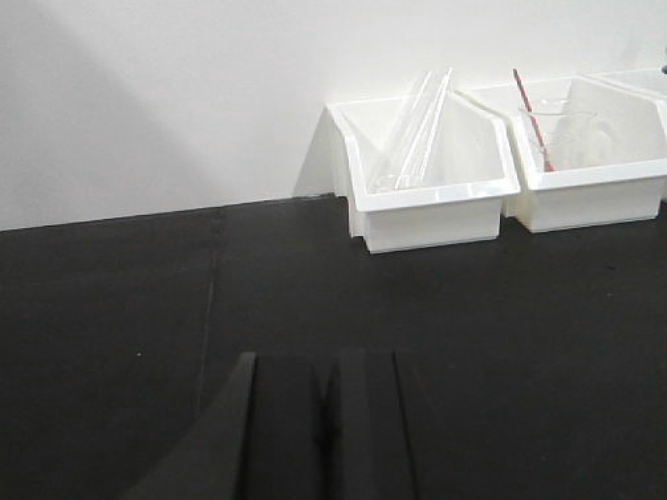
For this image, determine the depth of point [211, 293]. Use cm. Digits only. 58.9
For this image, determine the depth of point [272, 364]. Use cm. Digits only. 11.0
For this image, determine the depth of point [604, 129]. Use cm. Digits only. 71.6
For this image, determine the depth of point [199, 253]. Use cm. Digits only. 67.5
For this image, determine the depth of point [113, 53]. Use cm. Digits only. 73.2
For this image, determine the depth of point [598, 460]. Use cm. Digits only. 36.5
